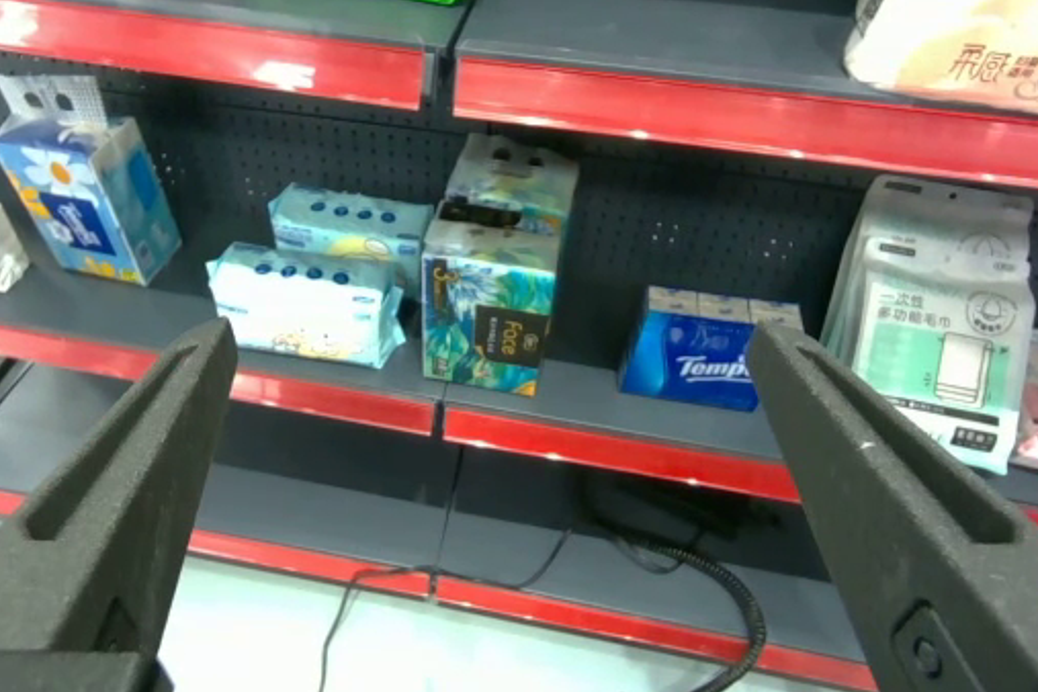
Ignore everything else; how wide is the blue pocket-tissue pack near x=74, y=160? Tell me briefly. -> About 15.8 centimetres.
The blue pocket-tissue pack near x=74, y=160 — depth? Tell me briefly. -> Looks like 72.2 centimetres.
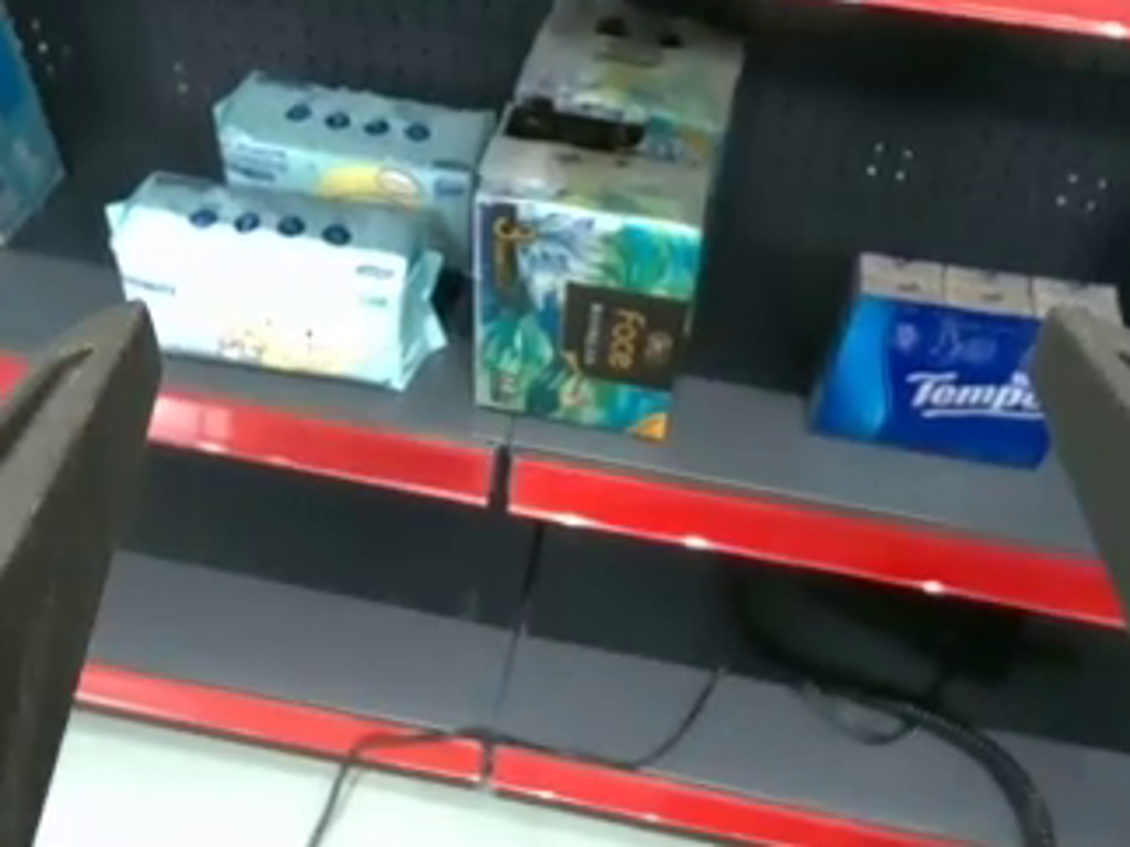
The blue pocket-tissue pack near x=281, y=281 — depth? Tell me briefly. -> Looks like 72.6 centimetres.
